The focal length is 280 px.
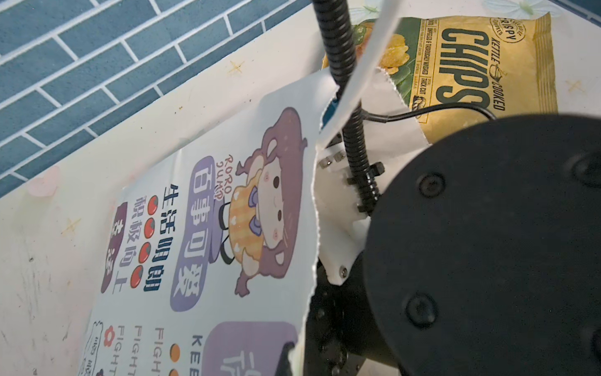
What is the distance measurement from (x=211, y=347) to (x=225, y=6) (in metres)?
0.471

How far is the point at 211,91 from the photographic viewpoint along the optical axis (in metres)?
0.453

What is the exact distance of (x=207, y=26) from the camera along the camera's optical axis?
44.9 centimetres

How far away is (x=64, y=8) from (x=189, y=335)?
1.317ft

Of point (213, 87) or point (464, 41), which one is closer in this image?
point (464, 41)

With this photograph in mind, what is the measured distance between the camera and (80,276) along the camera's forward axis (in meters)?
0.351

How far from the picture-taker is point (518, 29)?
0.356m

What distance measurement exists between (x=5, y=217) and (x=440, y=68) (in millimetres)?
618

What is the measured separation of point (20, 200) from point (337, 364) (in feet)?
1.690

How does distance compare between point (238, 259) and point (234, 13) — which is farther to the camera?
point (234, 13)

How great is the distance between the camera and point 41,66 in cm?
35.8

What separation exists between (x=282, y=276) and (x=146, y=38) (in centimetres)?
44.4

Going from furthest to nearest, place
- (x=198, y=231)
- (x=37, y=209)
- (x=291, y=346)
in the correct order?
1. (x=37, y=209)
2. (x=198, y=231)
3. (x=291, y=346)

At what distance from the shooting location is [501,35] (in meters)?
0.349

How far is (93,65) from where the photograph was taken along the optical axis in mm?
391

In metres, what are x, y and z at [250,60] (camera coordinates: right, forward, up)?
(-0.085, 0.473, 0.199)

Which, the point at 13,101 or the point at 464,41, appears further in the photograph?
the point at 13,101

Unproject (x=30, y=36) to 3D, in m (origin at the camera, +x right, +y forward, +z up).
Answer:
(-0.322, 0.332, 0.169)

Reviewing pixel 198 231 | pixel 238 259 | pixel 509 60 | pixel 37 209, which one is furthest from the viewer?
pixel 37 209

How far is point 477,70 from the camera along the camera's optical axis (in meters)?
0.325

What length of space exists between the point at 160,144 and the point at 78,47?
149 millimetres

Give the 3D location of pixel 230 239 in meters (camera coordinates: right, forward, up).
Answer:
(-0.036, 0.141, -0.025)

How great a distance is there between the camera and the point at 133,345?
0.177 m
